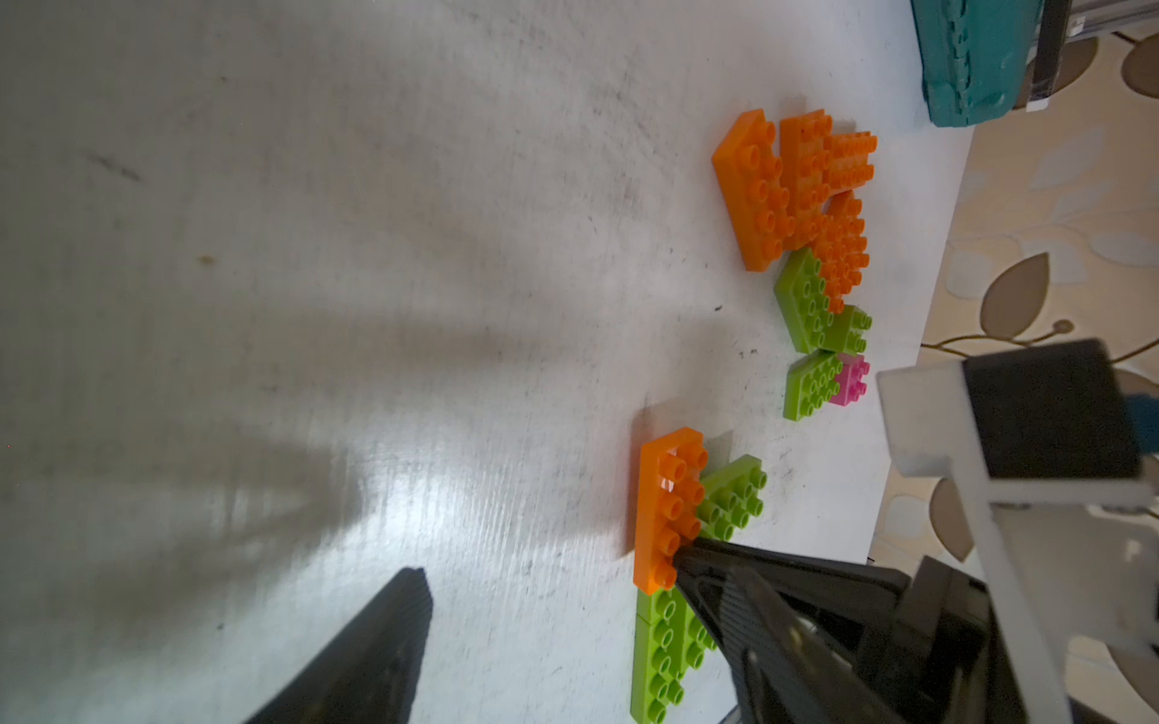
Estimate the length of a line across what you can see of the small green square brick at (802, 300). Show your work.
True span ≈ 6.3 cm
Opposite edges: (791, 254), (815, 349)
Span in the image = √((815 − 791)² + (349 − 254)²) = 98 px
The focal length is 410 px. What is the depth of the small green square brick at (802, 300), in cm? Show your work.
Distance = focal length × true span ÷ span in the image = 410 × 6.3 ÷ 98 = 26.4 cm
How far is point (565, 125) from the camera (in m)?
0.126
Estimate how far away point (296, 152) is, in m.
0.085
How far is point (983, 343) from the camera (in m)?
0.558
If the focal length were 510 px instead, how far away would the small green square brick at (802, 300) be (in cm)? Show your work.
Distance = focal length × true span ÷ span in the image = 510 × 6.3 ÷ 98 = 32.8 cm
